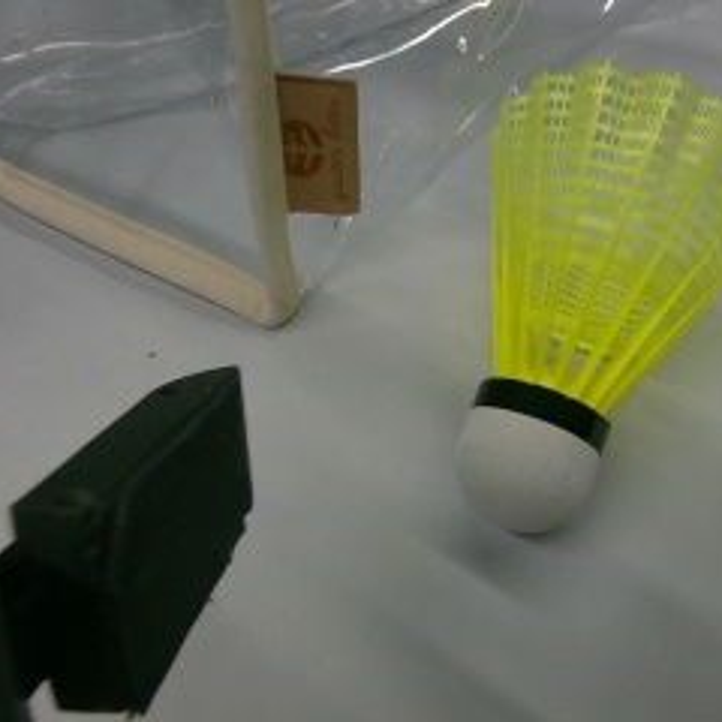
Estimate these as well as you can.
[request] If the arm on the image's right takes whichever of the two is further right, which does it take, the yellow shuttlecock located at <639, 188> or the small tag located at <314, 97>? Return JSON.
[reply] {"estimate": "the yellow shuttlecock"}
[request] Imagine showing someone this image flipped left-to-right; which object would they see farther left, the yellow shuttlecock located at <639, 188> or the small tag located at <314, 97>? Return JSON.
[reply] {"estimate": "the yellow shuttlecock"}
